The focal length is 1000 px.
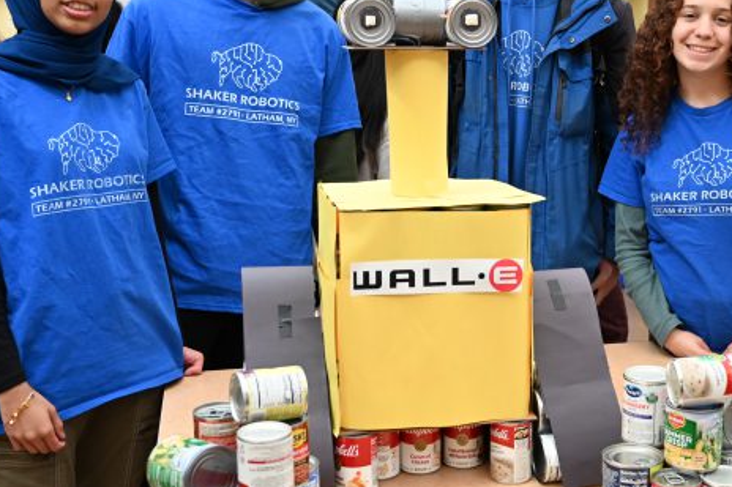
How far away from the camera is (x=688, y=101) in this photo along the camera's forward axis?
6.42 feet

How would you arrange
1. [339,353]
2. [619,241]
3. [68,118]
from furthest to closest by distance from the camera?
[619,241] > [68,118] > [339,353]

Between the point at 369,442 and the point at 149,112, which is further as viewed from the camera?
the point at 149,112

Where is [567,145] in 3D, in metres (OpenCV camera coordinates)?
(0.44, -0.22, 2.17)

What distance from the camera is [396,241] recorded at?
4.70ft

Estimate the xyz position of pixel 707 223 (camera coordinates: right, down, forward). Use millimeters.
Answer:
(674, -41, 1905)

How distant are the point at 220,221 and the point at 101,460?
496mm

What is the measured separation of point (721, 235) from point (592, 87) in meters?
0.48

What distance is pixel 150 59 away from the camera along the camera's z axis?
2043 mm

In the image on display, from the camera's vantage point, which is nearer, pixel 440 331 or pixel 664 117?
pixel 440 331

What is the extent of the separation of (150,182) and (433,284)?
675 mm

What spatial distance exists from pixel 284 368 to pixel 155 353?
56 cm

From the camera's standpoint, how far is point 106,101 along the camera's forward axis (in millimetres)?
1786

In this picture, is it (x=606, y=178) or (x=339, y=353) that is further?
(x=606, y=178)

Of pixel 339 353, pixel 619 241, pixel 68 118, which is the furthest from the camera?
pixel 619 241

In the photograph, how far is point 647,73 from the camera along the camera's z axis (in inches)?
77.3

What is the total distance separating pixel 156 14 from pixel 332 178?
18.5 inches

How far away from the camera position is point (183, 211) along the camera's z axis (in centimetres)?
204

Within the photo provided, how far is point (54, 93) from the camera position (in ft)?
5.66

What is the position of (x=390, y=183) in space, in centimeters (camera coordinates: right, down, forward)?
(4, -9, 158)

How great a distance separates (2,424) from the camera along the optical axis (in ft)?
5.72

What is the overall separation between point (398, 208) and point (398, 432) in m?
0.36

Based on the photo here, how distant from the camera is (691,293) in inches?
76.3
